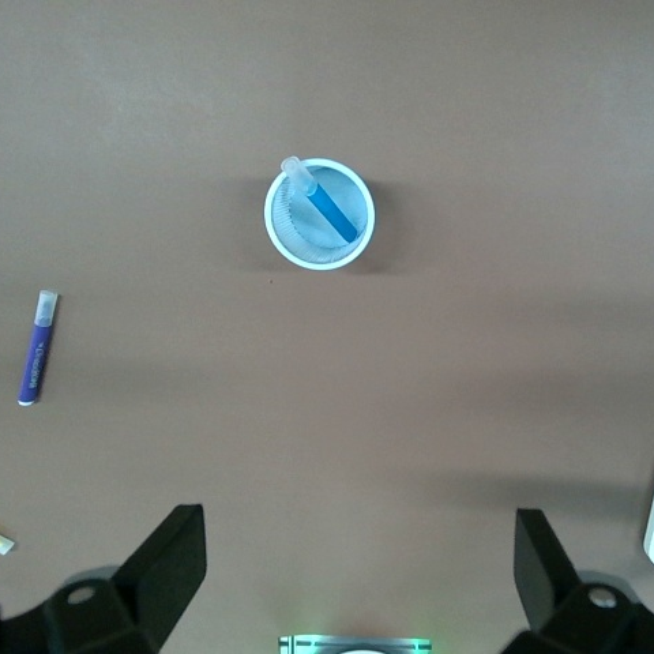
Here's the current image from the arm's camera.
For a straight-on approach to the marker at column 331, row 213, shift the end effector 1.9 in to the left and 5.0 in up.
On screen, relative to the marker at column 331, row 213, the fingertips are lower.
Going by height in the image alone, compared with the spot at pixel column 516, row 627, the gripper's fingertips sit higher.
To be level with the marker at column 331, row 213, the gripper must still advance 13.0 in.
